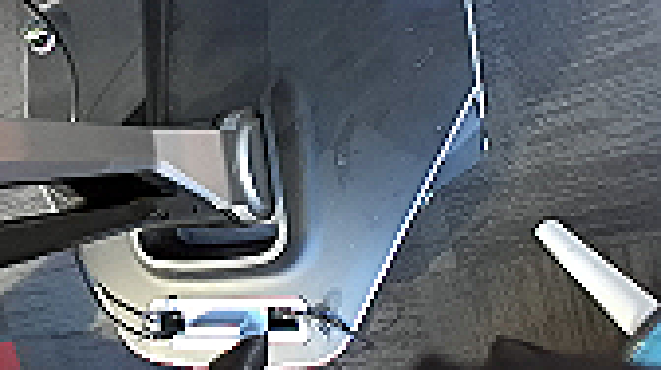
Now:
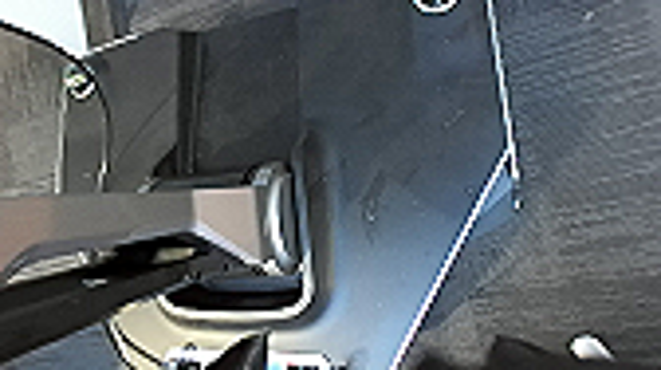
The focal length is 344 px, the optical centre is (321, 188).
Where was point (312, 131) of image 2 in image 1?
[282, 79]
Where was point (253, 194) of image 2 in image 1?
[220, 137]
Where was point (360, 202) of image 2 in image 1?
[332, 147]
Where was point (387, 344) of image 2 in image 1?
[360, 284]
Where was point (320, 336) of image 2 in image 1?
[296, 279]
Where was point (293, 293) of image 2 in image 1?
[269, 240]
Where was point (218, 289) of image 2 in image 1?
[197, 242]
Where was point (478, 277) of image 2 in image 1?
[455, 226]
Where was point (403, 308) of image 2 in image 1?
[374, 249]
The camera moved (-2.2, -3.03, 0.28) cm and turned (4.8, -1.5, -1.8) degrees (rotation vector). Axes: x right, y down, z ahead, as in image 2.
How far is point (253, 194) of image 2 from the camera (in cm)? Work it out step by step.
In image 1: (220, 137)
Lens distortion: small
Corrected for the turn = (220, 137) rotated by (-4.8, 1.5, 1.8) degrees = (232, 163)
Shift in y = 163 − 194 = -31 px
Pixels from centre = 163 − 188 = -25 px
Depth = (focal length × move down − pixels from centre × move ahead) ÷ shift = (344 × (-3.03) − (-25) × 0.28) ÷ (-31) = (-1042.32 − (-7)) ÷ (-31) = -1035.32 ÷ (-31) = 33.4 cm
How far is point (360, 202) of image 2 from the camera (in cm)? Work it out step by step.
In image 1: (332, 147)
Lens distortion: small
Corrected for the turn = (332, 147) rotated by (-4.8, 1.5, 1.8) degrees = (342, 176)
Shift in y = 176 − 202 = -26 px
Pixels from centre = 176 − 188 = -12 px
Depth = (focal length × move down − pixels from centre × move ahead) ÷ shift = (344 × (-3.03) − (-12) × 0.28) ÷ (-26) = (-1042.32 − (-3.36)) ÷ (-26) = -1038.96 ÷ (-26) = 40.0 cm
